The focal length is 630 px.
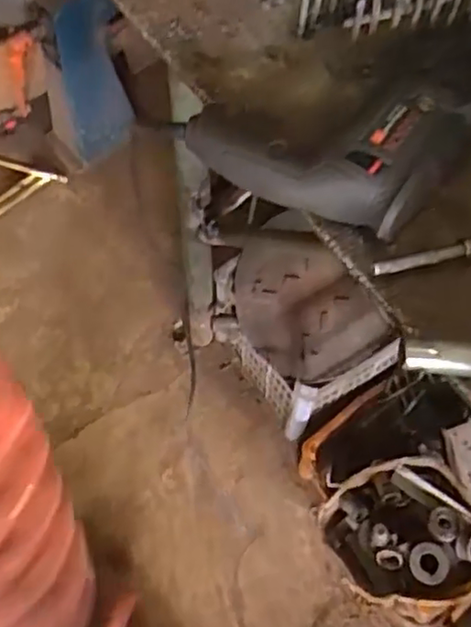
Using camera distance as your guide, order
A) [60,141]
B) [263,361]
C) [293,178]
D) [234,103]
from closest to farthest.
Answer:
[293,178] → [234,103] → [263,361] → [60,141]

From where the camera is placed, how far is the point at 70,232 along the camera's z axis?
4.853 feet

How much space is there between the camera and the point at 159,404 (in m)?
1.297

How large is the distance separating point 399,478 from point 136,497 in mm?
505

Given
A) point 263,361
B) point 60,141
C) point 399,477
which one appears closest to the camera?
point 399,477

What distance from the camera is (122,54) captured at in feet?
5.114

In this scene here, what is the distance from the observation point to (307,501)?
1.220 metres

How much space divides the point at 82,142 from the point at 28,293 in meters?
0.407

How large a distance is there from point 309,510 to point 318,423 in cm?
18.4

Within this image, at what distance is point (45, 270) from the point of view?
56.72 inches

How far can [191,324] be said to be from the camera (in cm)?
130.3

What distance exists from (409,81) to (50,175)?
121.0cm

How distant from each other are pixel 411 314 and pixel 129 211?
1130mm

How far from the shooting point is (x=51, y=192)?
59.17 inches

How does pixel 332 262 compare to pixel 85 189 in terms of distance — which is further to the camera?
pixel 85 189

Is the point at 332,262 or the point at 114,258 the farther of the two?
the point at 114,258

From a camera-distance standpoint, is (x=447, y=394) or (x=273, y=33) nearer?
(x=273, y=33)

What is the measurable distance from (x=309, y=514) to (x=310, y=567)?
0.091 meters

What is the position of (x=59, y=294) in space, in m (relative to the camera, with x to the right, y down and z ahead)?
(-0.396, -0.045, 1.413)

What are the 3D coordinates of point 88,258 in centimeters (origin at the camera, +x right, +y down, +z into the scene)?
(-34.2, -12.9, 145.6)

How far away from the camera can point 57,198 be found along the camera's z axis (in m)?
1.505

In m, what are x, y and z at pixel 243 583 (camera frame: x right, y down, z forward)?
(0.014, 0.452, 1.088)

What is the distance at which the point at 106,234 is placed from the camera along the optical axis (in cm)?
146.9
